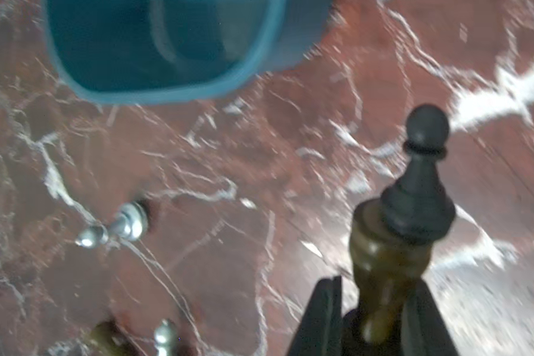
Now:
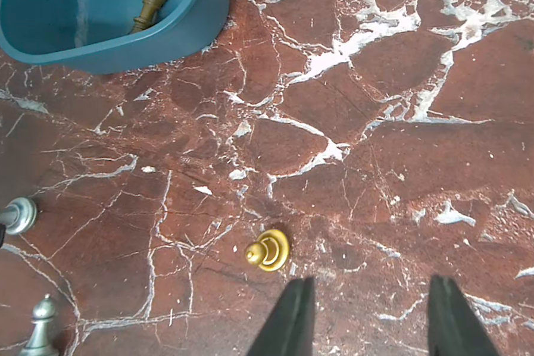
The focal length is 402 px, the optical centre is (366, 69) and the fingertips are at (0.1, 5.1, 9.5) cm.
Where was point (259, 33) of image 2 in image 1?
[378, 40]
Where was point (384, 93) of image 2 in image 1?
out of view
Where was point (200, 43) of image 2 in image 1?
[298, 54]
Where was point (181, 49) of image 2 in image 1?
[275, 66]
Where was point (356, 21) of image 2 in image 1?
out of view
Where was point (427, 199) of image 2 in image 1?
out of view
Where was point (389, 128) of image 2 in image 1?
out of view
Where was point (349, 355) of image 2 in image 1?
out of view
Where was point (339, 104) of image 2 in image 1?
[502, 181]
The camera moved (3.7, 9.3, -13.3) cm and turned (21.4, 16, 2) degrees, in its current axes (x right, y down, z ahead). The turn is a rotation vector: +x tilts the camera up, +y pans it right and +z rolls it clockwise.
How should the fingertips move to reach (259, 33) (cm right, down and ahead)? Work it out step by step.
Same point in image 1: (378, 40)
Lens distortion: small
Without the rotation = (378, 40) rotated by (-21.4, -16, -2) degrees = (262, 198)
Parallax in y = 198 - 33 = 165 px
Pixels from centre = 198 - 69 = 129 px
Depth = (focal length * move down - pixels from centre * move ahead) / parallax = (402 * 9.3 - 129 * (-13.3)) / 165 = (3738.6 - (-1715.7)) / 165 = 5454.3 / 165 = 33.1 cm
Right of the camera ~ -8.9 cm
Down from the camera ~ -2.8 cm
From the fingertips = (right, down, depth) - fingertips = (-8.9, -2.8, 33.1) - (0.1, 5.1, 9.5) = (-9.0, -7.9, 23.6) cm
Between the fingers? no
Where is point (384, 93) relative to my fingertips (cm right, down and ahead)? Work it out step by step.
Same point in image 1: out of view, so can't triangulate
Estimated depth ~ 30.2 cm
Right of the camera = (x - centre x) * depth / focal length = (384 - 366) * 30.2 / 402 = 1.4 cm
Down from the camera = (y - centre y) * depth / focal length = (93 - 69) * 30.2 / 402 = 1.8 cm
From the fingertips = (right, down, depth) - fingertips = (1.4, 1.8, 30.2) - (0.1, 5.1, 9.5) = (1.3, -3.3, 20.7) cm
Between the fingers? no
